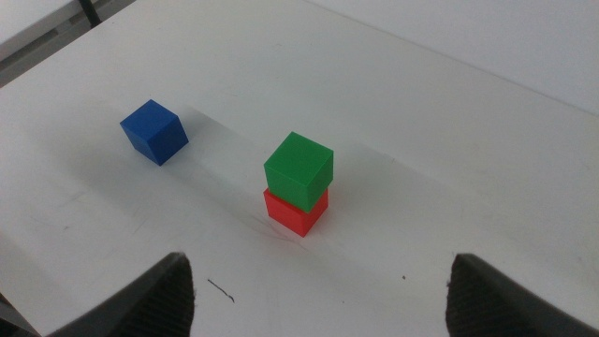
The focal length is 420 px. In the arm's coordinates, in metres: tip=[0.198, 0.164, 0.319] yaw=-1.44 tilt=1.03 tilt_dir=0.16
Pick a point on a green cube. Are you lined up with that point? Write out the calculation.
Green cube: pixel (299, 168)
Spot straight below the gripper: below the picture
Gap right in the picture ~ -0.019 m
Gap up in the picture ~ 0.202 m
Picture right, in the arm's axes = (cos(yaw), sin(yaw)) = (cos(-1.44), sin(-1.44)) = (0.130, -0.991)
Picture up, in the arm's axes = (-sin(yaw), cos(yaw)) = (0.991, 0.130)
Move = gap right * picture right + gap up * picture up = -0.019 * (0.130, -0.991) + 0.202 * (0.991, 0.130) = (0.198, 0.045) m
New position = tip + move = (0.198, 0.164) + (0.198, 0.045) = (0.396, 0.209) m
Length of the move = sqrt(0.198**2 + 0.045**2) = 0.203 m
Lined up (within 0.02 m)? 0.203 >= 0.02, so no
